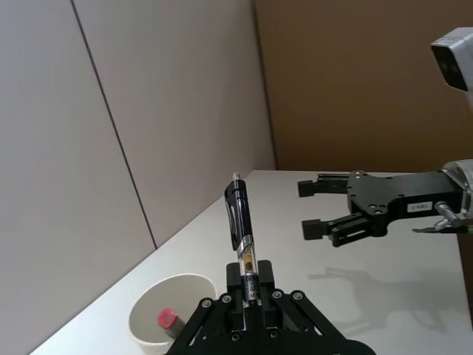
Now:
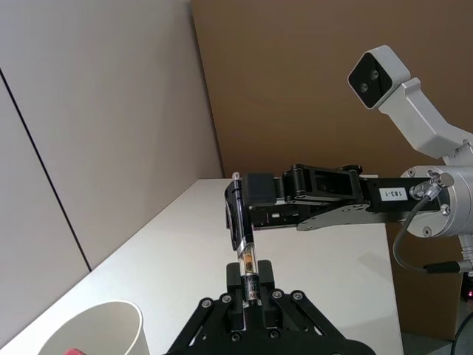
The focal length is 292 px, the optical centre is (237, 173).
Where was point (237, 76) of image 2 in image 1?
[297, 68]
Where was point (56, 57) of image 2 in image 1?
[136, 51]
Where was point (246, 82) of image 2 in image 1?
[306, 74]
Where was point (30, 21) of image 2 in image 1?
[117, 20]
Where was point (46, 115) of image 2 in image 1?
[126, 105]
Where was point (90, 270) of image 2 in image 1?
[156, 247]
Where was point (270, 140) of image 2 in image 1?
[327, 133]
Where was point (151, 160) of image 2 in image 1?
[212, 149]
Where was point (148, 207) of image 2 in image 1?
[206, 193]
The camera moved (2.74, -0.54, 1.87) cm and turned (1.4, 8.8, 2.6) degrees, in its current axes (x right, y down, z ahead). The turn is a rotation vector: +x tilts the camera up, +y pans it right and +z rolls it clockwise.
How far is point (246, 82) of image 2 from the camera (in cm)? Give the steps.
Match in image 1: (306, 74)
Lens distortion: small
Without the rotation = (306, 74) rotated by (-1.4, -8.8, -2.6) degrees = (255, 82)
Disparity in x = 255 - 246 = 9 px, too small to triangulate
Depth ≈ 84.2 cm
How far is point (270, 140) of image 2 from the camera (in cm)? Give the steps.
Match in image 1: (327, 133)
Lens distortion: small
Without the rotation = (327, 133) rotated by (-1.4, -8.8, -2.6) degrees = (278, 139)
Disparity in x = 278 - 270 = 8 px, too small to triangulate
Depth ≈ 88.9 cm
